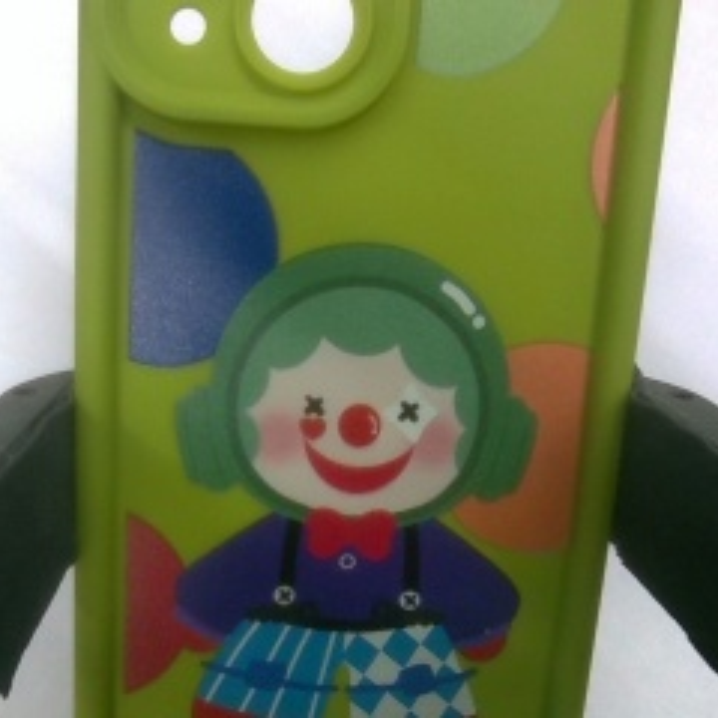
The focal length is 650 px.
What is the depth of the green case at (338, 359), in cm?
7.9
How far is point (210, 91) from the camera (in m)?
0.07
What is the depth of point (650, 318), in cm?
16.7
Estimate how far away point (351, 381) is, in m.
0.08
